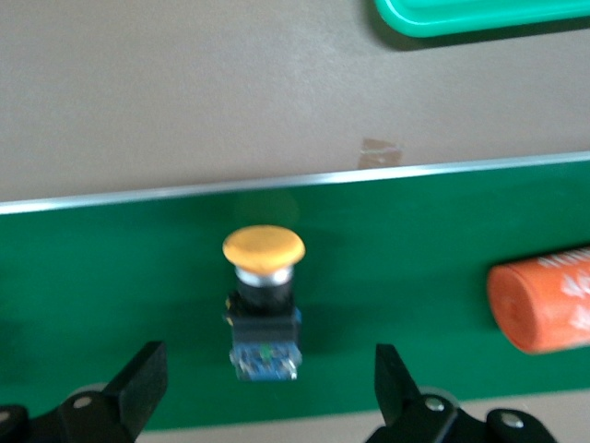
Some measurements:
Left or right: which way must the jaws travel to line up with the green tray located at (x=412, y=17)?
Right

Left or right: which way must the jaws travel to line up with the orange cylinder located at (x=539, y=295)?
Right

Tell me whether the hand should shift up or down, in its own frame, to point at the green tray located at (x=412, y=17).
Up

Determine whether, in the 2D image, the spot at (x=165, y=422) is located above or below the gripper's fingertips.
Below

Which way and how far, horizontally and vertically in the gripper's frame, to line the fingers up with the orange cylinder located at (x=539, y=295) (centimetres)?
Right: 13.0 cm, then up: 2.3 cm

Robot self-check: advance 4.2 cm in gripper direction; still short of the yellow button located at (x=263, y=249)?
No

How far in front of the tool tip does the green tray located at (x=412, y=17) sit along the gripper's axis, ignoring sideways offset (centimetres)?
6.6 cm

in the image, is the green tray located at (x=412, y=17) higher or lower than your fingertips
Higher

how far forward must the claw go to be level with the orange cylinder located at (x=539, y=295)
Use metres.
0.011 m

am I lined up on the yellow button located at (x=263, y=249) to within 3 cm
No

